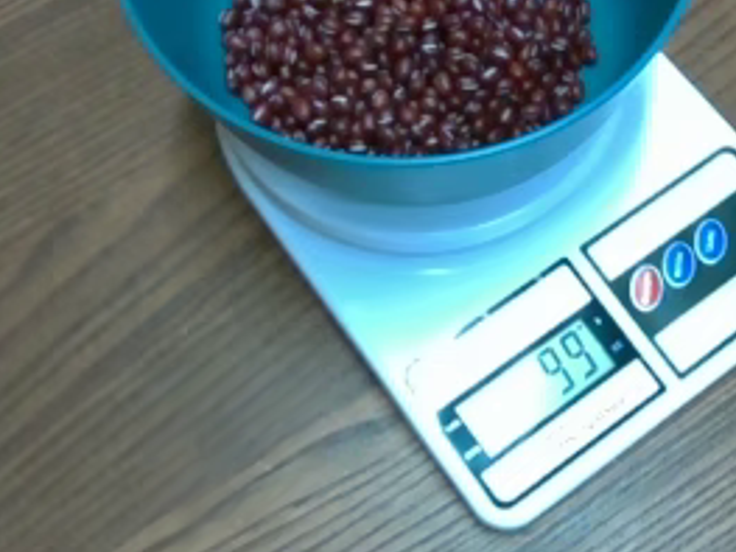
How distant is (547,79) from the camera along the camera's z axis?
0.970ft

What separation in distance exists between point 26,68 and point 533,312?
8.84 inches

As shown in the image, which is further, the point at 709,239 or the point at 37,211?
the point at 37,211

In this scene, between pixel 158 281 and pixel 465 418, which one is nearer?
pixel 465 418

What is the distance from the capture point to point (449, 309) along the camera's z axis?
300 mm

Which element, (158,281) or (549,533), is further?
(158,281)

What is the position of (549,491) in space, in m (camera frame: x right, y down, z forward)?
(0.058, 0.068, 0.280)

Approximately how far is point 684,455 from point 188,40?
20.6 centimetres

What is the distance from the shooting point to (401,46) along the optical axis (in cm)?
30.0

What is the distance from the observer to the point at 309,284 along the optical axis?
317 millimetres

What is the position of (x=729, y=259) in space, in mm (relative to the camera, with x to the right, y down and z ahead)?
(123, -6, 298)

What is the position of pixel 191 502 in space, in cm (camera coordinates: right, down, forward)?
(-5.7, 7.5, 30.8)

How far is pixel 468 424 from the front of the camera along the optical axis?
28.8cm

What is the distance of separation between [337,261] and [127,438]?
0.093 m

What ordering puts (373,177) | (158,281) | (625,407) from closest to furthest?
(373,177)
(625,407)
(158,281)

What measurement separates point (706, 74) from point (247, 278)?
192mm

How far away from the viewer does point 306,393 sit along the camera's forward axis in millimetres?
318

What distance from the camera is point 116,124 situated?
368mm

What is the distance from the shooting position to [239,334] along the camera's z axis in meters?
0.329

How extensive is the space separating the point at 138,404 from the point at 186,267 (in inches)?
2.05

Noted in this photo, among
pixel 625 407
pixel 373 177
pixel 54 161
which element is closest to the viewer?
pixel 373 177

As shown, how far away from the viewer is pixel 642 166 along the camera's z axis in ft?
1.014

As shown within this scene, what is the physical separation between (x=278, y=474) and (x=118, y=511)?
0.053 meters
